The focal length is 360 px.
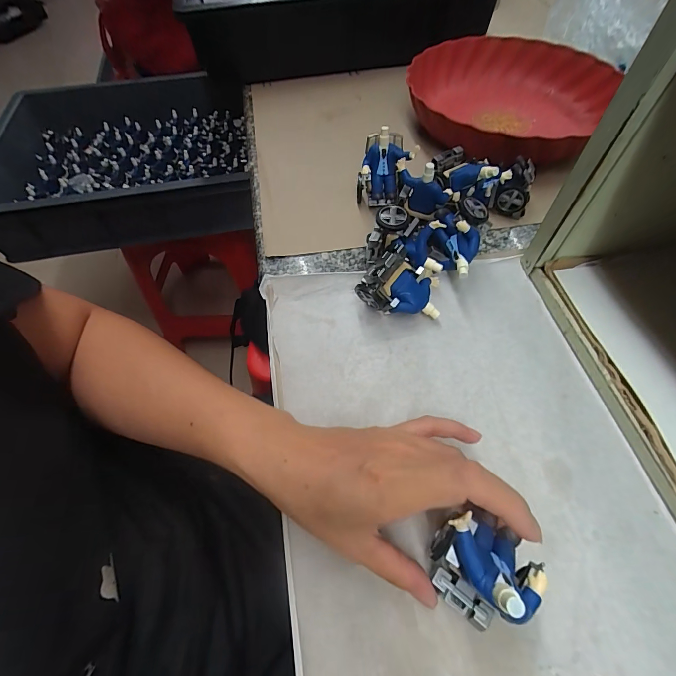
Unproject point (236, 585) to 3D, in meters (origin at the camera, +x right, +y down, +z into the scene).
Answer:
(-0.081, 0.196, 0.281)

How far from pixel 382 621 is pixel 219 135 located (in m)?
0.91

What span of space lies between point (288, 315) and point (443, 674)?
9.51 inches

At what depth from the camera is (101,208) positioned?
60.8 cm

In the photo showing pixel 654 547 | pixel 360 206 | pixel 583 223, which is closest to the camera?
pixel 654 547

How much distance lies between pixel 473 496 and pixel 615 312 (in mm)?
259

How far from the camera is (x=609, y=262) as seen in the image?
29.5 centimetres

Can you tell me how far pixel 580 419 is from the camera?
0.812 feet

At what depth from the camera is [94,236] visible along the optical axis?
2.154ft

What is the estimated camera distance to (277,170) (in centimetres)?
45.4

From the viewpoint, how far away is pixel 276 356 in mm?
276

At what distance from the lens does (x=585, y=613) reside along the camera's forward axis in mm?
189

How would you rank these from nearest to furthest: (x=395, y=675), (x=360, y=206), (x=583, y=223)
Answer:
(x=395, y=675)
(x=583, y=223)
(x=360, y=206)

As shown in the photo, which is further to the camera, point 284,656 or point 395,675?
point 284,656

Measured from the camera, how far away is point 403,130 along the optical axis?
1.398 feet

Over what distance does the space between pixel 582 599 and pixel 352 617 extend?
0.12 meters

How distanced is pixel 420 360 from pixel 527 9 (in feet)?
2.71

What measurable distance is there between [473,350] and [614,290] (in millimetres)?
142

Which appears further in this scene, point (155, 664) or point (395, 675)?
point (155, 664)

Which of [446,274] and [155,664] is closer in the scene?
[155,664]

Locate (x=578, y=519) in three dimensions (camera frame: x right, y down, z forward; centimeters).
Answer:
(14.5, 10.9, 21.4)

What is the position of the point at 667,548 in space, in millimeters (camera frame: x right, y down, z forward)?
(189, 121, 204)

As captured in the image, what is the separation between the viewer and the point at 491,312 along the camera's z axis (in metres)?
0.30
